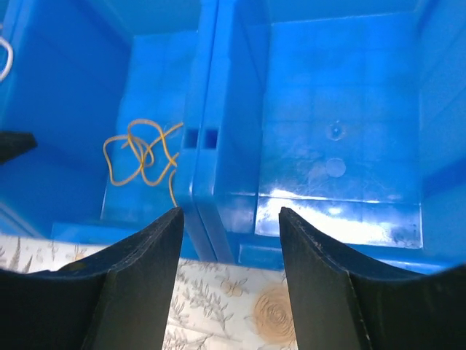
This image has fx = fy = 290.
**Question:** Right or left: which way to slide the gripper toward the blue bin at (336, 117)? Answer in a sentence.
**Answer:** That's right.

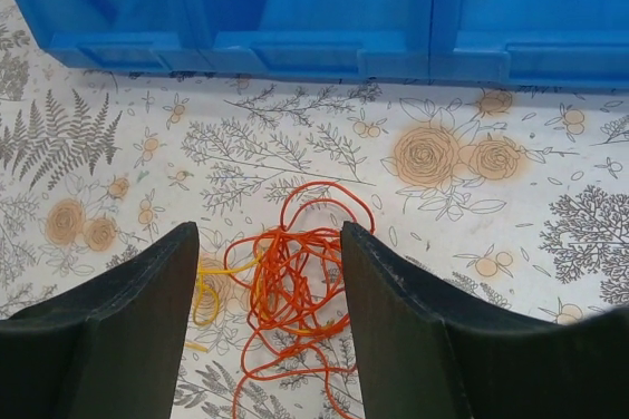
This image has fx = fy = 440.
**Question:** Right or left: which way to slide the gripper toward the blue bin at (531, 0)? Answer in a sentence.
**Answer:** That's right.

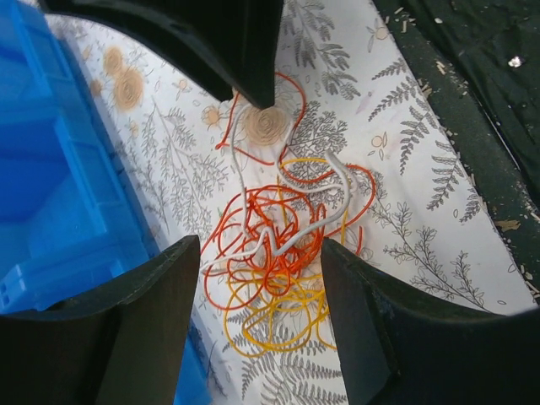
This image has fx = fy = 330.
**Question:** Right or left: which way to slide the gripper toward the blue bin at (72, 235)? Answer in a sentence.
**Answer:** That's left.

